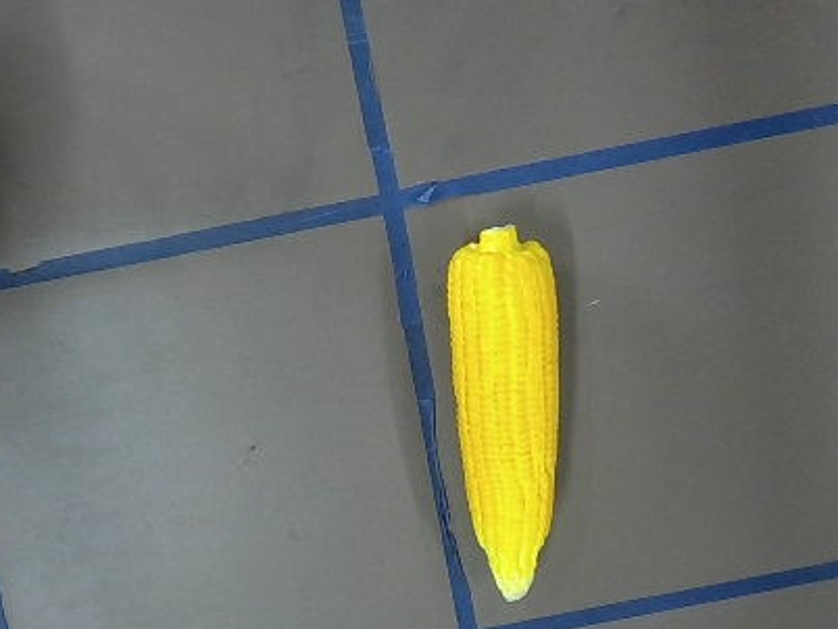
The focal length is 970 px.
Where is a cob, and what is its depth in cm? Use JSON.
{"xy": [501, 282], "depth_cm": 44.1}
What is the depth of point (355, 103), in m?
0.463
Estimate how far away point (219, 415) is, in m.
0.494
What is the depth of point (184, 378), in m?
0.490
